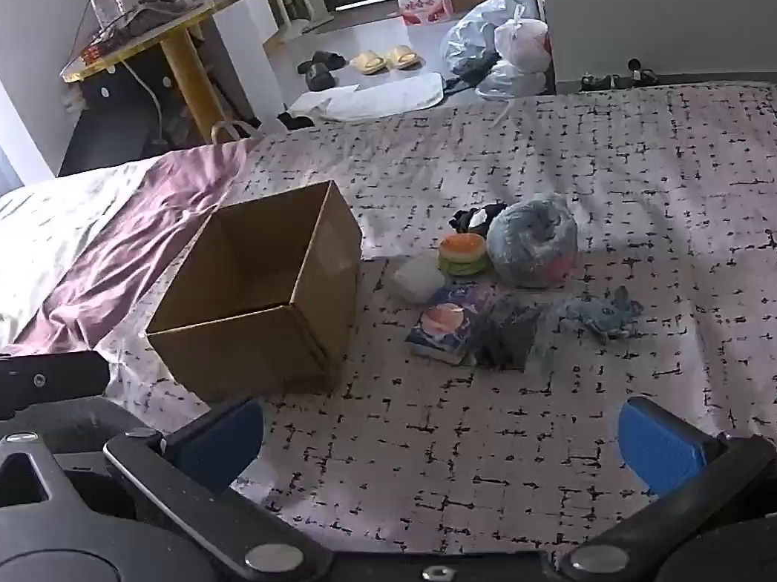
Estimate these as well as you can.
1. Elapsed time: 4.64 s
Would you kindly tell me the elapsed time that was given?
4.64 s
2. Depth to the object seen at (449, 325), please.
449 millimetres
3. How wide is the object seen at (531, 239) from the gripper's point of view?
78 millimetres
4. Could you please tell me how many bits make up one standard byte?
Eight bits
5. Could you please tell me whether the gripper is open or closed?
The gripper is open.
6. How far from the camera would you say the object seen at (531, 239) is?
462 millimetres
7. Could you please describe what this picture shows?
A robot gripper faces a bed with a patterned cover, on which an open cardboard box sits beside a small group of assorted items, with slippers and plastic bags on the floor beyond.
